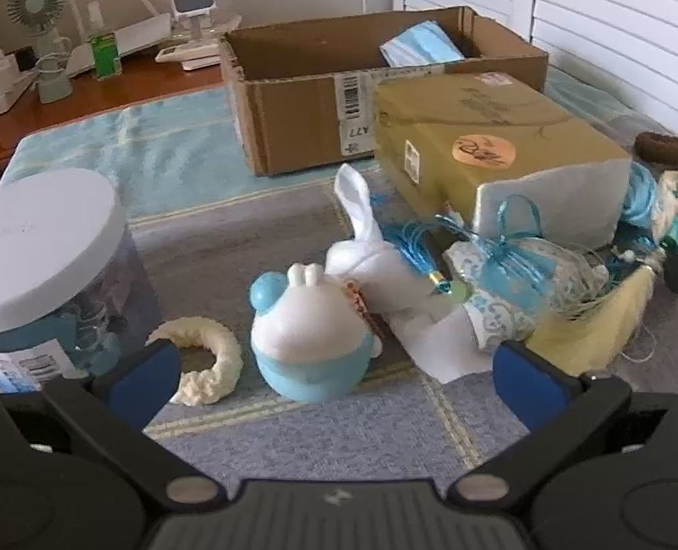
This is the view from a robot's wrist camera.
Q: What's the depth to the blue-and-white frog toy seen at (310, 339) in centimetres?
A: 16.8 centimetres
Q: distance point (313, 354) and the blue-and-white frog toy seen at (310, 339)
(in centimetres)
A: 0.5 centimetres
Q: Which sits in front relative to the camera, point (574, 405) or point (259, 308)?
A: Point (574, 405)
Q: Which is at a greater distance from the camera, point (192, 415) or point (291, 245)?
A: Point (291, 245)
Q: Checking: how far is the bed cover seen at (409, 432) from my camera right now in centimetres?
A: 18.0 centimetres
Q: Tell me if point (34, 365) is farther away than point (474, 142).
A: No
